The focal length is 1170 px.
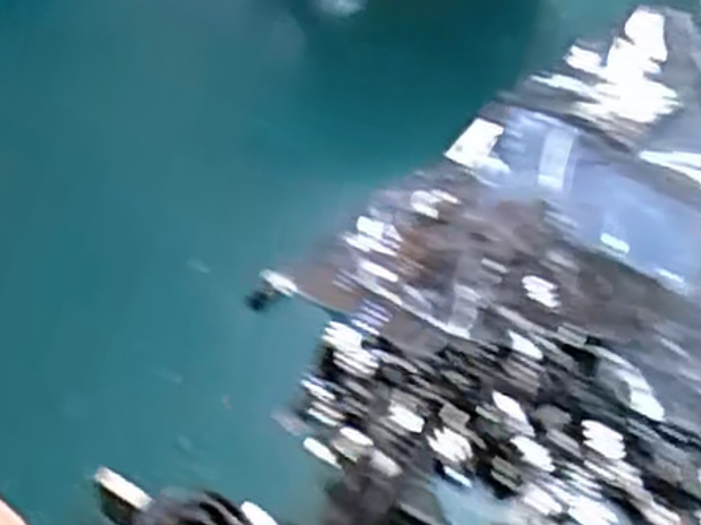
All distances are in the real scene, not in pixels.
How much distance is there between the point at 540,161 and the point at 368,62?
13.8 centimetres

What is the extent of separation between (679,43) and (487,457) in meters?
0.158

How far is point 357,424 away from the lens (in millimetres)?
301

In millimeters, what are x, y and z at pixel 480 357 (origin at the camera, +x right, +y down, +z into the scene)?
(35, 25, 313)

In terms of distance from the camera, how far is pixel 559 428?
0.303 metres

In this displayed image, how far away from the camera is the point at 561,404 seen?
307mm

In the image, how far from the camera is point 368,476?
0.965 ft

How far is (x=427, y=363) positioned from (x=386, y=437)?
0.082 feet

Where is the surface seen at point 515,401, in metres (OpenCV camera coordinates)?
(0.043, 0.036, 0.306)

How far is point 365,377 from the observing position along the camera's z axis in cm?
31.0

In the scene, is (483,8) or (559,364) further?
(483,8)

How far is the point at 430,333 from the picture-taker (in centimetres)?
31.7

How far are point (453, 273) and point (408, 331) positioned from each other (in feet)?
0.077

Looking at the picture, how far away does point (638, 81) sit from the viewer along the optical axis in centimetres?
37.4

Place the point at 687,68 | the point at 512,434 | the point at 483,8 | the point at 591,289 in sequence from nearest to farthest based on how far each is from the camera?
the point at 512,434
the point at 591,289
the point at 687,68
the point at 483,8

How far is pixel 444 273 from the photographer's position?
0.329 metres

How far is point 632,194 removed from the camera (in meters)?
0.356

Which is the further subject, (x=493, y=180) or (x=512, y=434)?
(x=493, y=180)

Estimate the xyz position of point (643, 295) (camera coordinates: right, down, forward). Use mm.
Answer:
(83, 9, 329)

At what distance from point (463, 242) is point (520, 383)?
4.9 cm

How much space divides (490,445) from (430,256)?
61 mm

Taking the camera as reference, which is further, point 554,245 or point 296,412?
point 554,245

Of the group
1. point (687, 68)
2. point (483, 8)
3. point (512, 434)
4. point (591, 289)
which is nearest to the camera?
point (512, 434)
